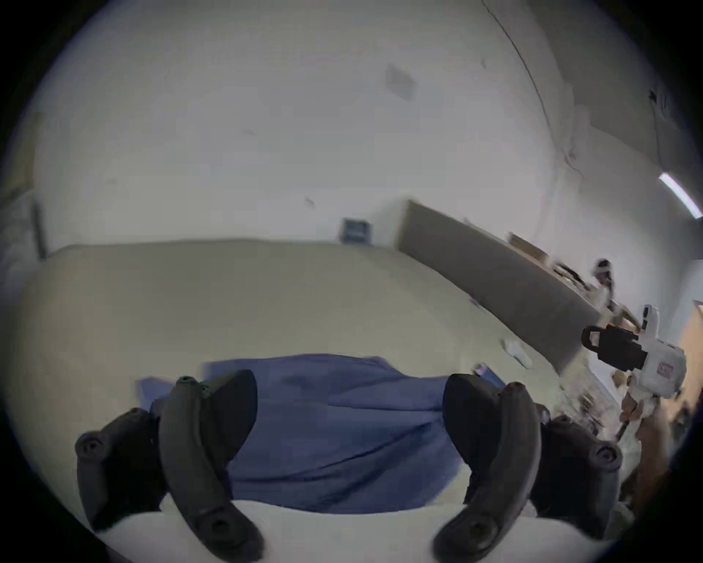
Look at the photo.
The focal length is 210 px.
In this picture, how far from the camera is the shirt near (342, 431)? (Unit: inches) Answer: 11.2 inches.
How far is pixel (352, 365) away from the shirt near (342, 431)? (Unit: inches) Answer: 5.8 inches.
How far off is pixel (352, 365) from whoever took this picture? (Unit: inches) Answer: 16.2 inches.
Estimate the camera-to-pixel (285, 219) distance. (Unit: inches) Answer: 36.6 inches.
